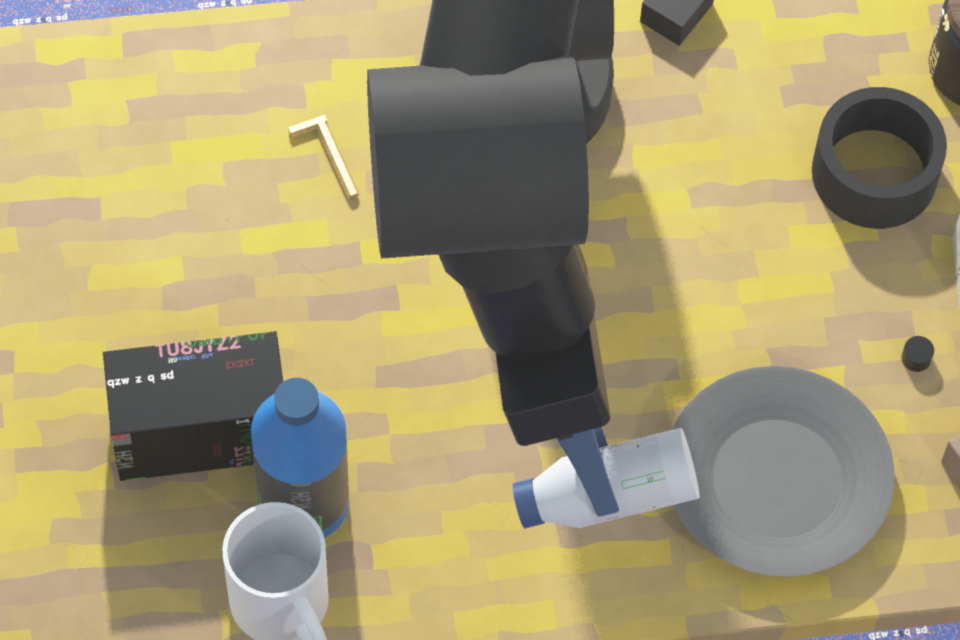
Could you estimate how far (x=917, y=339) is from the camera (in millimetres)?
2346

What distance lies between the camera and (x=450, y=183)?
1.75 metres

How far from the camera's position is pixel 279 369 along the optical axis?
7.385 ft

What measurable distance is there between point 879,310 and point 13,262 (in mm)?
647

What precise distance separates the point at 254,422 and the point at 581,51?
0.37 metres

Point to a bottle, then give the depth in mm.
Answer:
(302,453), 2162 mm

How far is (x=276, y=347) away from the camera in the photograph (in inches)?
88.93

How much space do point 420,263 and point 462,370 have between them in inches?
3.70

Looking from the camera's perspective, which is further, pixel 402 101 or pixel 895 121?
pixel 895 121

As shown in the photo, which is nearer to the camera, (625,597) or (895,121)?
(625,597)

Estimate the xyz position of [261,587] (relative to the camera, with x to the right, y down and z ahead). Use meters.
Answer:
(-0.155, 0.190, 2.260)

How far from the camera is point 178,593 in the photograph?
2.26 meters

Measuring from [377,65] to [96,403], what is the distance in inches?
13.90

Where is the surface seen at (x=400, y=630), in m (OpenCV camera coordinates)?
(-0.056, 0.219, 2.252)

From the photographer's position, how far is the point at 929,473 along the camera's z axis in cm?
231.5

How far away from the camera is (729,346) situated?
2358 mm

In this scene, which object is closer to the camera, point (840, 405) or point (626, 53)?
point (840, 405)

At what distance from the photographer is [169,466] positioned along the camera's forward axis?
7.504ft
